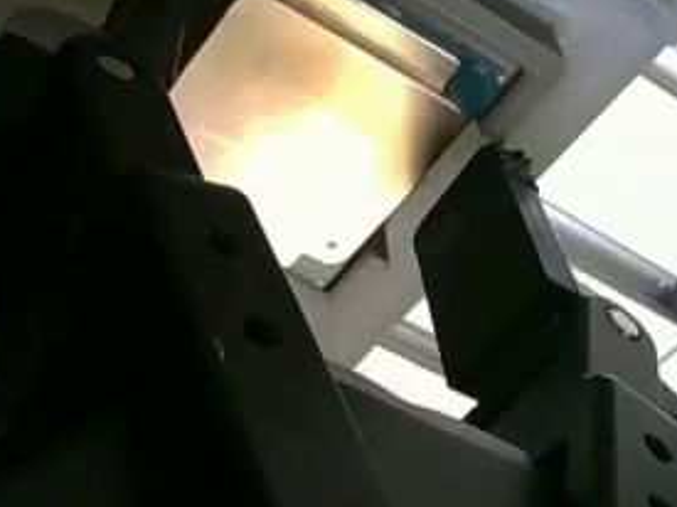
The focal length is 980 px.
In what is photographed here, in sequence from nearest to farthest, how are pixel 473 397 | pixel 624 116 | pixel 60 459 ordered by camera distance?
1. pixel 60 459
2. pixel 473 397
3. pixel 624 116

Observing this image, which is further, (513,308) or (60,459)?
(513,308)

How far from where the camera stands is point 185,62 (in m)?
0.143

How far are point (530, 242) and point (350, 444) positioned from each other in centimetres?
6.4

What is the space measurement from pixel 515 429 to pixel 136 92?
5.5cm

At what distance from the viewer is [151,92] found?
0.351 feet

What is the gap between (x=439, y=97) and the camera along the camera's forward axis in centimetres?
14.9

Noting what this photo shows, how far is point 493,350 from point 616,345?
0.018 m

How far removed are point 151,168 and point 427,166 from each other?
7.4 cm

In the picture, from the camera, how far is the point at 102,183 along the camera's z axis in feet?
0.296

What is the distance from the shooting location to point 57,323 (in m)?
0.090

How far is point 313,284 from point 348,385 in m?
0.088

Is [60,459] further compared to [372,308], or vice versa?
[372,308]

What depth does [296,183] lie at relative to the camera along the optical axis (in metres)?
0.157

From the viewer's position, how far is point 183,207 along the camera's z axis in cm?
8.7

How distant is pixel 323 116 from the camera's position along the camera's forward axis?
0.149 m

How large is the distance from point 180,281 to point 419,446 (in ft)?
0.088

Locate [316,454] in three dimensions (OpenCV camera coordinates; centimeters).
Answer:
(-0.2, 1.4, 7.1)

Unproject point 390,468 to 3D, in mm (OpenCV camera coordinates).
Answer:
(4, 18, 85)

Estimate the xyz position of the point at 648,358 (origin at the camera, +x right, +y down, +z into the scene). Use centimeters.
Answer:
(3.7, 1.2, 12.0)

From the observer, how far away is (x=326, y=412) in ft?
0.248

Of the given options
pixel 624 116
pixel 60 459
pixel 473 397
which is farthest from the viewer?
pixel 624 116

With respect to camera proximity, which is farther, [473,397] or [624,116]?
[624,116]
